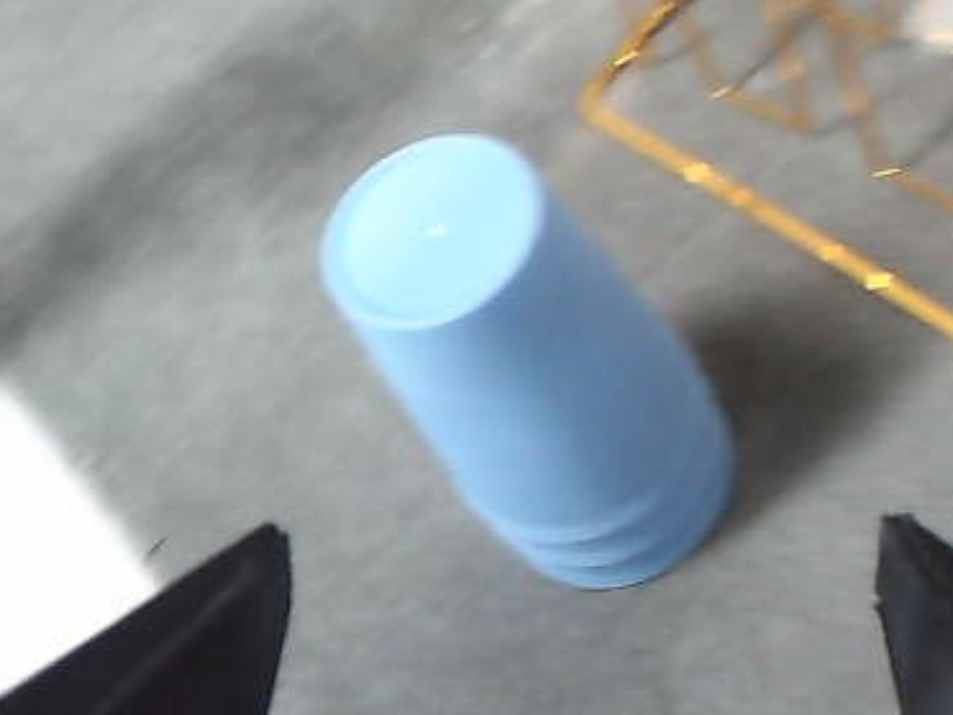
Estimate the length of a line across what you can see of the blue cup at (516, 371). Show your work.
Real size ≈ 6.8 cm
Edges: (431, 445), (623, 280)
Apparent size = √((623 - 431)² + (445 - 280)²) = 253 px
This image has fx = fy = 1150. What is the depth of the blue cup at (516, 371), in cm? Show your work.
Distance from the camera = focal length × real size / apparent size = 1150 × 6.8 / 253 = 30.9 cm
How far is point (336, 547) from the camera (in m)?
0.409
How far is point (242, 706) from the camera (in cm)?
10.7
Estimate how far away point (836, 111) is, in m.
0.440
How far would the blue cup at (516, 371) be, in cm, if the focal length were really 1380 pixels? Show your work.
Distance from the camera = focal length × real size / apparent size = 1380 × 6.8 / 253 = 37.1 cm
